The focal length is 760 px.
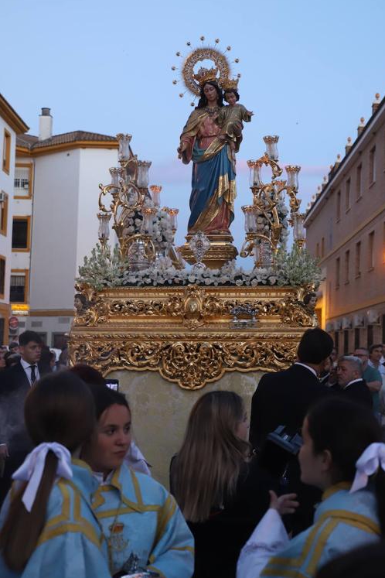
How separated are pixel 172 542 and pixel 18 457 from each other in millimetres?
3531

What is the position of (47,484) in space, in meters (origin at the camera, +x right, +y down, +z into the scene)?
(-0.47, 0.63, 2.48)

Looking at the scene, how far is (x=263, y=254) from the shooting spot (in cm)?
979

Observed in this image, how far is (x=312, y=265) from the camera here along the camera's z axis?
9004 mm

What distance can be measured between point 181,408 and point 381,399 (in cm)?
294

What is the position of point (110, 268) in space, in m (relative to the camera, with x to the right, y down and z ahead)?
(-1.01, -0.26, 9.42)

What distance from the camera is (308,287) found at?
29.5 feet

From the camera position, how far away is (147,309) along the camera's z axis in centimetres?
912

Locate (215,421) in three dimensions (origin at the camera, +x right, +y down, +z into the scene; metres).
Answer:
(0.11, 0.63, 3.63)

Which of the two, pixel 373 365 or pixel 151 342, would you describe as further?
pixel 373 365

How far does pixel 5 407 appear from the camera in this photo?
6.96 m

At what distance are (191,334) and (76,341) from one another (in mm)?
1368

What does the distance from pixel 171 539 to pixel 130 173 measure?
7874 mm

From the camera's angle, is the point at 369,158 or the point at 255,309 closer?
the point at 255,309

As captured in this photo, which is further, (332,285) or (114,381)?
(332,285)

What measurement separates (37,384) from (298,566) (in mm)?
1097

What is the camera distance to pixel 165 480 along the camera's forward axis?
795cm

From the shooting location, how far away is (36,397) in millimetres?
2679

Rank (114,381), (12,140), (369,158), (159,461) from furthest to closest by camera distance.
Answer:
(12,140) → (369,158) → (159,461) → (114,381)

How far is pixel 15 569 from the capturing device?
2.47m

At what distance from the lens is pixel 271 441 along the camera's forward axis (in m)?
3.26

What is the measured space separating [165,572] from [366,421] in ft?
3.12

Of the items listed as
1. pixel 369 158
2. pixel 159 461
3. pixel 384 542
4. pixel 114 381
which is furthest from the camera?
pixel 369 158
